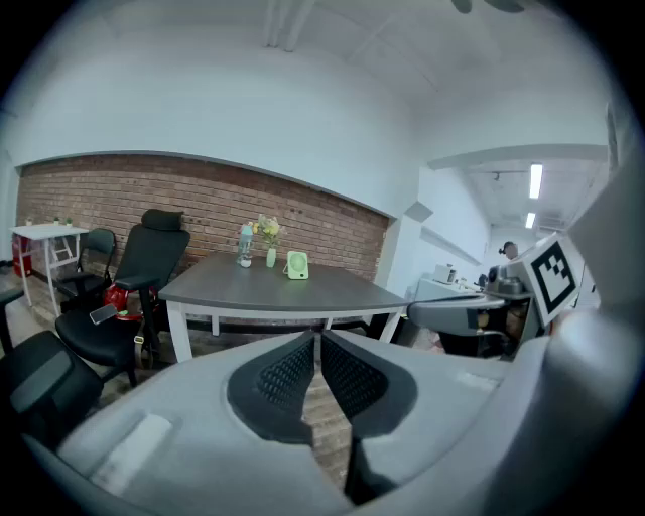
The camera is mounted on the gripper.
Seen from the camera, the spot at pixel <359, 268> lies at a depth of 1.66 m.
Measured in 3D, the distance from the spot at pixel <398, 217> to the spot at pixel <277, 284> is 1.52 m.
The z-distance from the camera to the spot at pixel <287, 245> is 1.30 m.
The z-distance from the camera to the spot at pixel <277, 284> is 0.71 m.
In this image, the depth of the spot at pixel <283, 172> is roughly 1.05 m.
